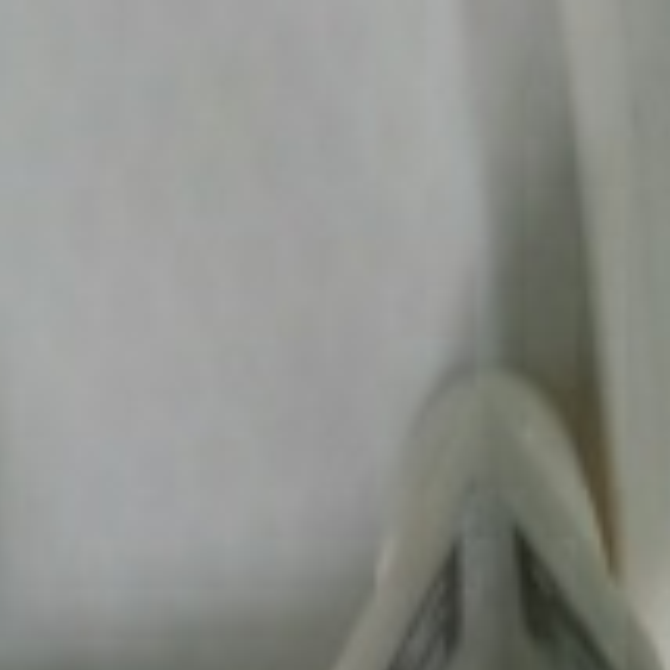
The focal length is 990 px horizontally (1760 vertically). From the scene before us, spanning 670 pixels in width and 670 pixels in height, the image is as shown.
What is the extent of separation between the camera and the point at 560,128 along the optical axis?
0.15m

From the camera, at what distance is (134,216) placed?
16.1cm

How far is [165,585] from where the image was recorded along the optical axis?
0.17 metres

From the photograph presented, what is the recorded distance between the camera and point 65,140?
0.16m

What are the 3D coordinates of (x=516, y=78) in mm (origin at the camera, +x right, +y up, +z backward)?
(28, 22, -150)

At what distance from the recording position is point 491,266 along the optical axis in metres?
0.15

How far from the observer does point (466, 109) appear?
15.2 cm

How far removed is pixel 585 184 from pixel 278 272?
49mm

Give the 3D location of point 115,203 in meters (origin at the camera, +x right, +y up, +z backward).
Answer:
(-0.033, 0.011, -0.161)

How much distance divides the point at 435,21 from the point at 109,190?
0.172 feet

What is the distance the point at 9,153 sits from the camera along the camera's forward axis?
6.43 inches

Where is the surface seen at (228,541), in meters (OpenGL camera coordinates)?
(-0.017, -0.019, -0.163)

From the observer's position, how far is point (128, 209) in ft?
0.53

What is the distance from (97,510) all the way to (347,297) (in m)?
0.04

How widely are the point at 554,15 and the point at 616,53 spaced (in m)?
0.03

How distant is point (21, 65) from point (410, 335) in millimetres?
63

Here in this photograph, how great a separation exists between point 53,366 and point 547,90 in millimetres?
81

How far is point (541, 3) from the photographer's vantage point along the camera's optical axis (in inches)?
5.87
